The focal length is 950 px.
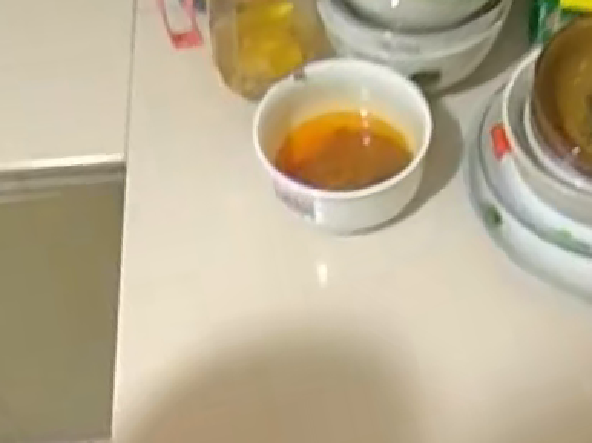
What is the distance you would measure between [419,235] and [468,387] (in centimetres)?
12.1

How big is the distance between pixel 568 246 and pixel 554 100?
0.107 metres

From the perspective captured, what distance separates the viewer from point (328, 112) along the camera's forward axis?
74.4 centimetres

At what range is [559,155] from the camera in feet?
2.170

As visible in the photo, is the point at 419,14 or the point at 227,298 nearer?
the point at 419,14

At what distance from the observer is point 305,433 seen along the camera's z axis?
2.208 ft

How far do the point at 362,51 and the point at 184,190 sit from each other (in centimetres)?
24.9

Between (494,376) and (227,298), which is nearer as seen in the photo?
(494,376)

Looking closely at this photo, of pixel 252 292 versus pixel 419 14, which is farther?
pixel 252 292

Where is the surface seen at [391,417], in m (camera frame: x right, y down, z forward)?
(0.068, 0.140, 0.673)

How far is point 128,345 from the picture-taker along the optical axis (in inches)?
36.56

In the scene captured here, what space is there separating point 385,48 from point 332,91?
57mm

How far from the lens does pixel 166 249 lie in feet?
2.978

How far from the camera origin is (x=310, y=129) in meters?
0.752

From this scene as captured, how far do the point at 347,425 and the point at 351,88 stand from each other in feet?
0.811

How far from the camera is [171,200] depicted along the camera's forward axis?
0.888 metres

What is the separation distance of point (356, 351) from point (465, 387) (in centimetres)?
8.2

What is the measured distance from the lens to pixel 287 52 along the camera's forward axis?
79.6cm

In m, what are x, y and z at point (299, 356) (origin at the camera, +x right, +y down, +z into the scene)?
(0.003, 0.095, 0.667)

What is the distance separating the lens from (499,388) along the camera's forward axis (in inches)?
26.37

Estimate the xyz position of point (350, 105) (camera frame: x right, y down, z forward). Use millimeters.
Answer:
(42, -89, 731)
